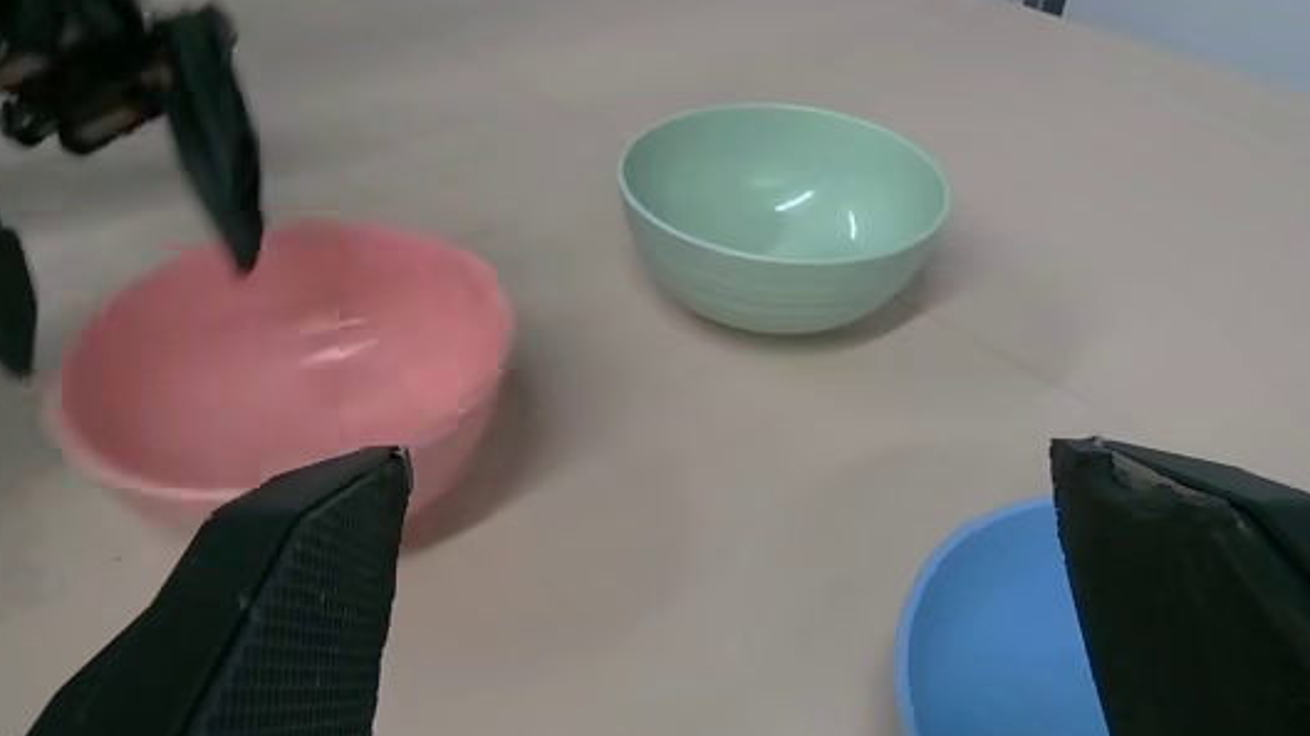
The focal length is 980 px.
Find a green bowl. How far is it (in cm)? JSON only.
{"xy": [781, 219], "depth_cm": 43.8}
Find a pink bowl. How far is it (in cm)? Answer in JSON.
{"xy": [214, 380], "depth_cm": 31.9}
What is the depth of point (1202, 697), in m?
0.072
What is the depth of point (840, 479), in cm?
32.6
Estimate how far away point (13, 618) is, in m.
0.273
